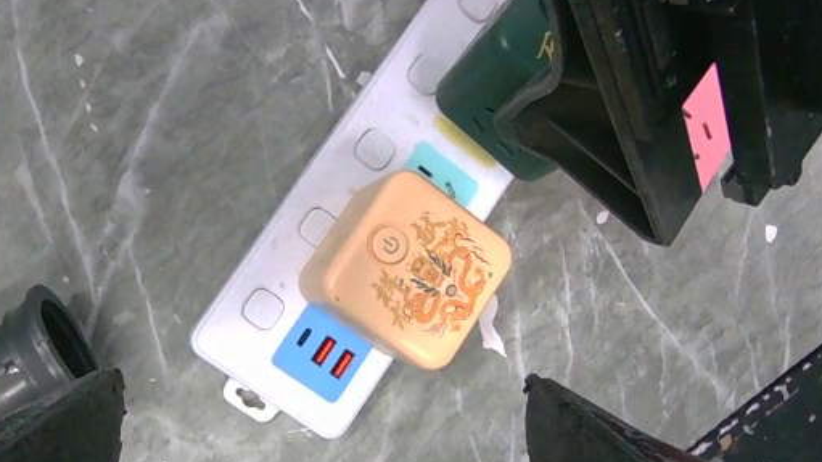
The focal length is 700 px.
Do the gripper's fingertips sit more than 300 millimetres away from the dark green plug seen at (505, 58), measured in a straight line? No
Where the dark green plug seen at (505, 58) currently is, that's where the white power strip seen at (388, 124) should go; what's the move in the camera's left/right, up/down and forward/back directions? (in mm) right by 36, then up by 4, then back by 69
